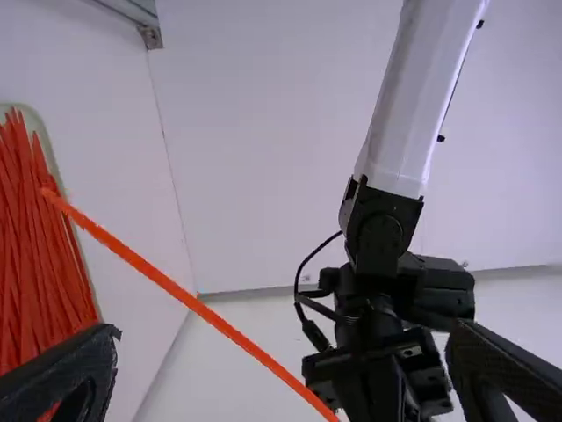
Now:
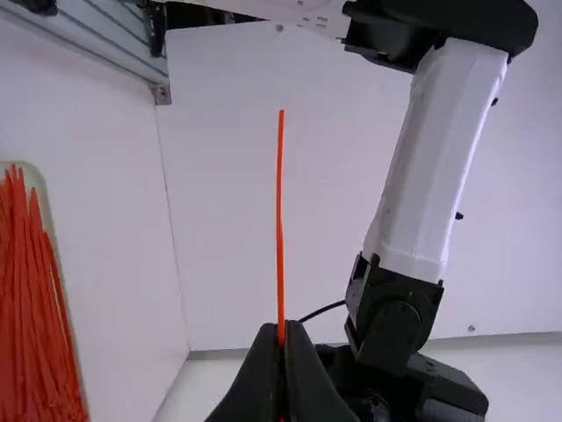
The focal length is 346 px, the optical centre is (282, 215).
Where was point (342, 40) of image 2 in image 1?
moved
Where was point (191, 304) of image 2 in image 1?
[196, 250]
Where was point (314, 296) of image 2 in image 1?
[314, 239]
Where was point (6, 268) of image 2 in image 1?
[19, 208]
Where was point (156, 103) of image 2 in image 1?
[147, 47]
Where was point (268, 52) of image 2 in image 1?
out of view
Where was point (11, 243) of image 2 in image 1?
[21, 184]
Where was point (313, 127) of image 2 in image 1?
[309, 69]
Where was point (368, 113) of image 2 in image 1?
[365, 52]
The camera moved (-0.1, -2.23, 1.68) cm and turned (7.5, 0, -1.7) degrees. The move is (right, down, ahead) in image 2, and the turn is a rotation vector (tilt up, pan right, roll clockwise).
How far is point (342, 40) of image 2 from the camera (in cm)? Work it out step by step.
Same point in image 1: it moved, so can't triangulate
Depth: about 30.3 cm
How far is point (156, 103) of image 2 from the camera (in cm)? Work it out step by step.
Same point in image 1: (147, 47)
Lens distortion: small
Corrected for the turn = (147, 47) rotated by (-7.5, 0, 1.7) degrees = (158, 96)
Parallax in y = 96 - 103 = -7 px, too small to triangulate
Depth: about 78.4 cm
